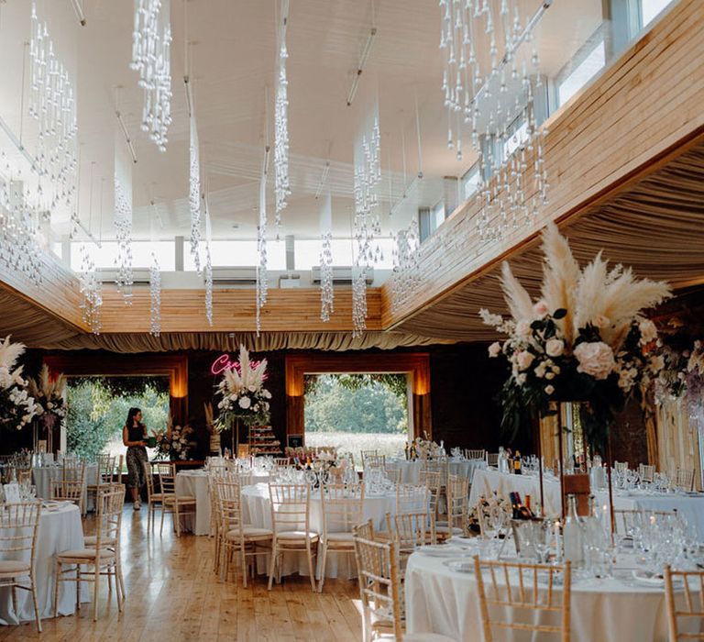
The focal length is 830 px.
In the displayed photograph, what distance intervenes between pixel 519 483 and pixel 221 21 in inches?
277

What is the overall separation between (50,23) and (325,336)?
934 centimetres

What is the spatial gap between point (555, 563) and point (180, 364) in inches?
574

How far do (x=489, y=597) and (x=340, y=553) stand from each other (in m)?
4.52

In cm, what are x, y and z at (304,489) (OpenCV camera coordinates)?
(-49, 176, 865)

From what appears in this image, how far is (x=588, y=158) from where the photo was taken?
20.3 feet

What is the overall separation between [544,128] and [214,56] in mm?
3719

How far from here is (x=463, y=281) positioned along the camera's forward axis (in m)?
9.80

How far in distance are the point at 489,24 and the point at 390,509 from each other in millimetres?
5731

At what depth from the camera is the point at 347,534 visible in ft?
26.9

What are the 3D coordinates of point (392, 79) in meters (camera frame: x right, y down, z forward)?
(0.46, -2.73, 9.35)

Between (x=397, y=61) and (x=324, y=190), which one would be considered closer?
(x=397, y=61)

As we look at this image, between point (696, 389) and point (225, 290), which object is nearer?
point (696, 389)

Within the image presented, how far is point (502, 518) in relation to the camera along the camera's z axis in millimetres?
5320

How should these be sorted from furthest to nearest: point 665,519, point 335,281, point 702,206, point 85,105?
point 335,281 > point 85,105 > point 702,206 > point 665,519

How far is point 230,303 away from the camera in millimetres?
15594

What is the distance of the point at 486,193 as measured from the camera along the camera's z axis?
7098mm

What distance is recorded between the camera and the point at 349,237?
17.5m

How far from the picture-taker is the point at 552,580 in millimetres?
3889

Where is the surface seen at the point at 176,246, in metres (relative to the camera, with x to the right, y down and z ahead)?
(-3.64, -1.55, 17.17)

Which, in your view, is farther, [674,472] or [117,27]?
[674,472]

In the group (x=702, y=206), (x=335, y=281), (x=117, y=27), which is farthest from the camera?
(x=335, y=281)

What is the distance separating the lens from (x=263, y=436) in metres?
17.5
